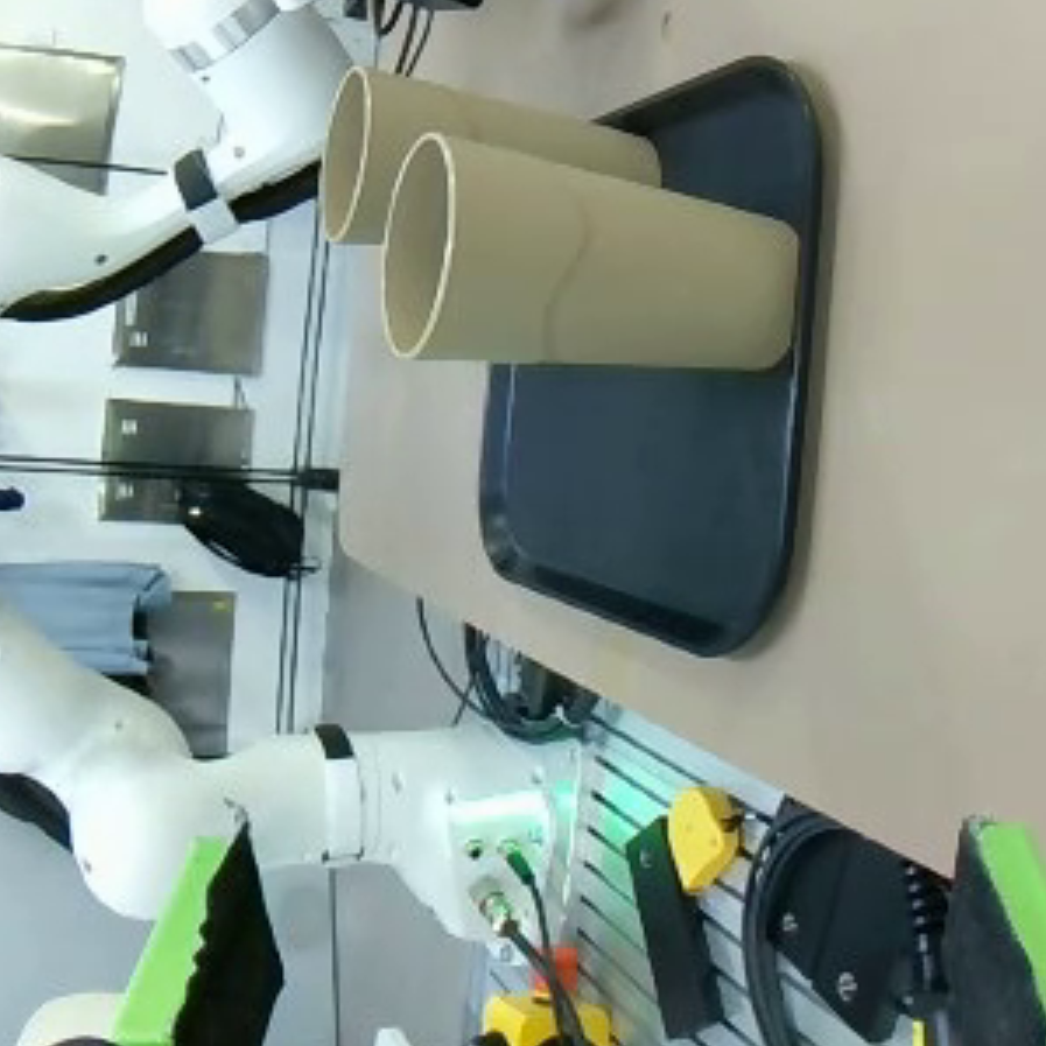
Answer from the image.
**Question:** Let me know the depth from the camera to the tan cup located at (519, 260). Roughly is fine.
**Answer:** 44 cm

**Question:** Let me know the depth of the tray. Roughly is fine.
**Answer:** 63 cm

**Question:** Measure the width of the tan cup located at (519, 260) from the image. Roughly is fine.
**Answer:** 7 cm

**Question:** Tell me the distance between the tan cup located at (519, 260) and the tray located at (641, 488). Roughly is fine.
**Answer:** 21 cm

